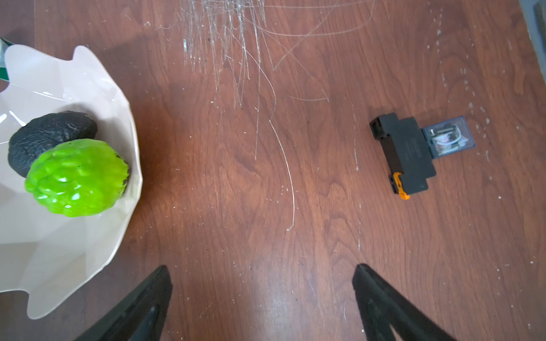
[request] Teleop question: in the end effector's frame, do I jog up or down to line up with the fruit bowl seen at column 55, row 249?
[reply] Down
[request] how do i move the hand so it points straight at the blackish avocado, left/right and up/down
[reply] Left: 0.218 metres, then up: 0.029 metres
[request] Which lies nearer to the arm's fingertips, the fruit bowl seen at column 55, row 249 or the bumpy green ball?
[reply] The bumpy green ball
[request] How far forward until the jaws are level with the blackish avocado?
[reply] Around 0.142 metres
